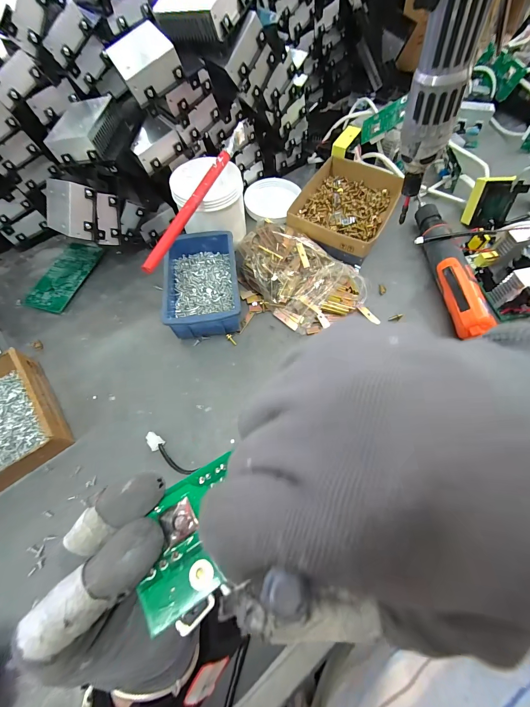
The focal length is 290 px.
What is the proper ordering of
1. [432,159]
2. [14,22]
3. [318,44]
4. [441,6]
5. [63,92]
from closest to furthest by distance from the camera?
[441,6], [432,159], [14,22], [63,92], [318,44]

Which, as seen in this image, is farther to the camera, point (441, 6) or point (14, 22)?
point (14, 22)

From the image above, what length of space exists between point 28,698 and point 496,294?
65.1 centimetres

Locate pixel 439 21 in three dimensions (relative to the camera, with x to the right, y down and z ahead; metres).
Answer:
(0.119, -0.227, 0.197)

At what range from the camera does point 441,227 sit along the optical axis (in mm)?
417

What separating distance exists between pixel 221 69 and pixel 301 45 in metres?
0.286

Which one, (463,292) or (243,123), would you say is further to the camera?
(243,123)

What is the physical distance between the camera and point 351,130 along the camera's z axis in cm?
49.4

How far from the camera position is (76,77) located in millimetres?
373

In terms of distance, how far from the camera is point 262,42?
1.129ft

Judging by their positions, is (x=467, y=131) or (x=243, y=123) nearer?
(x=243, y=123)

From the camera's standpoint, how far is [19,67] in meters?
0.339

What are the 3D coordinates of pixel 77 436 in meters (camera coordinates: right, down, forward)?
(-0.219, 0.097, 0.336)

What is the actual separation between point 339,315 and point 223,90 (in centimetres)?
32.1

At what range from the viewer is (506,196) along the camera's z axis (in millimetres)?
429

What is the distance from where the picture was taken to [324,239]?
0.427 metres

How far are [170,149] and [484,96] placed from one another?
0.602 m

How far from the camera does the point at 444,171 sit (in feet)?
1.683

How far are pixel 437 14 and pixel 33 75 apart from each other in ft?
1.449

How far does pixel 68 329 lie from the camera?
39.6cm

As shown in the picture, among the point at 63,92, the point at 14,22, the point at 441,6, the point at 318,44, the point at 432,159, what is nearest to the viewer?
the point at 441,6

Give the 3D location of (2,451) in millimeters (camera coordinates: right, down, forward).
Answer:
(-287, 107, 314)

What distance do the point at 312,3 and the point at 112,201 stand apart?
0.484 metres
